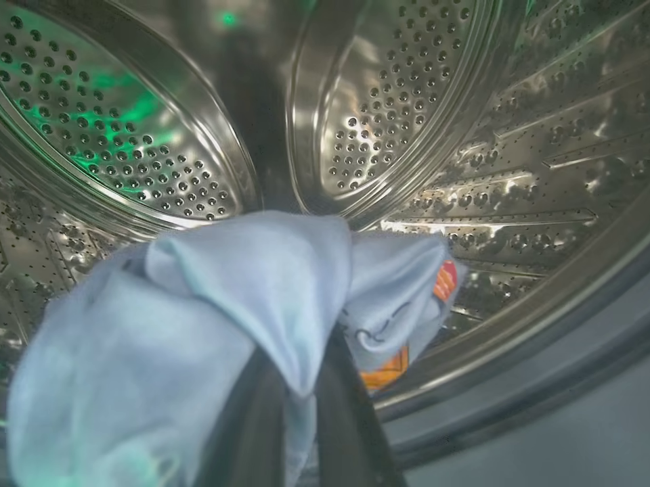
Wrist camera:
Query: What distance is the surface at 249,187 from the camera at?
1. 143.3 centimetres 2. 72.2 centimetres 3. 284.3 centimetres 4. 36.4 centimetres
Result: 4
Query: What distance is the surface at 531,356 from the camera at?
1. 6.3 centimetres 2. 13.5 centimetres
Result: 2
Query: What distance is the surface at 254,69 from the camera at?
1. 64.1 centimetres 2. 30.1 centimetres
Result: 2
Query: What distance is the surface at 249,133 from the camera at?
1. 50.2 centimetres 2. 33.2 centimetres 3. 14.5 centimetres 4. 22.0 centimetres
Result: 2
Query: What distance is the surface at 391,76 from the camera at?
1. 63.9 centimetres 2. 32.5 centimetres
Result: 2
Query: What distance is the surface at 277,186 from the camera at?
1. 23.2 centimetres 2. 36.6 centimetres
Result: 2
